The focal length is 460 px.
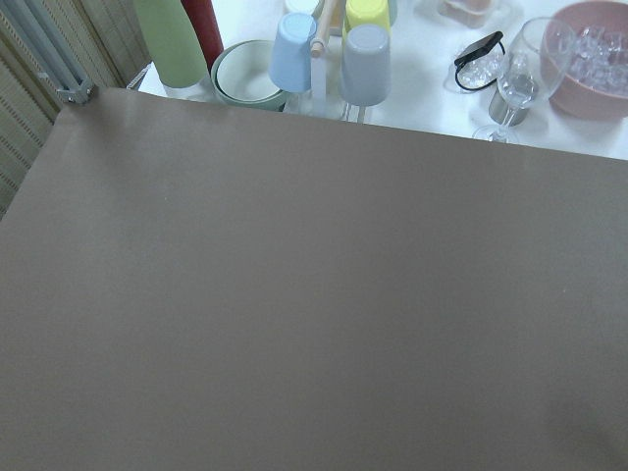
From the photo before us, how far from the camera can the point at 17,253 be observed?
527mm

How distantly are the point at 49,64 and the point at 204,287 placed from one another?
339mm

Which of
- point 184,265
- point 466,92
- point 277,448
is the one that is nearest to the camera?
point 277,448

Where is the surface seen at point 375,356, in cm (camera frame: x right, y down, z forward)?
(6.1, 12.0, 46.0)

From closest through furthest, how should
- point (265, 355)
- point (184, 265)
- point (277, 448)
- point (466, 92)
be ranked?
point (277, 448), point (265, 355), point (184, 265), point (466, 92)

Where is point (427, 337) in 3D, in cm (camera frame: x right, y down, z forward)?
(11.6, 10.1, 46.8)

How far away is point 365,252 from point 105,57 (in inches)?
53.74

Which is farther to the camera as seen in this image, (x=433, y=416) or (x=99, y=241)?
(x=99, y=241)

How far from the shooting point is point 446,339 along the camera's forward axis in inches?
18.34

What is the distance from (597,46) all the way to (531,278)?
0.42 metres

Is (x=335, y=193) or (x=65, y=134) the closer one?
(x=335, y=193)

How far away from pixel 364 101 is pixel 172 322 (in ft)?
1.25

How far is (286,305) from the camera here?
1.602ft

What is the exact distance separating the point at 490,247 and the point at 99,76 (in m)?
1.42

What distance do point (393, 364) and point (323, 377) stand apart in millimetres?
72

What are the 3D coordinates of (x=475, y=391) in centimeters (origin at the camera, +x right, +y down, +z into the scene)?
(15.6, 14.8, 44.2)

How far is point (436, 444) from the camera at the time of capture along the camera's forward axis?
42.1 centimetres

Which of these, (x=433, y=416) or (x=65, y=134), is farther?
(x=65, y=134)

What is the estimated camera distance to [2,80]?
41.38 inches

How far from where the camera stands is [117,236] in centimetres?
53.2

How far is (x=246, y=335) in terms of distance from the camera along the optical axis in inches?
18.69

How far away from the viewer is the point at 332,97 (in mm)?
735

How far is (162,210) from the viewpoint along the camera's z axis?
54.6cm
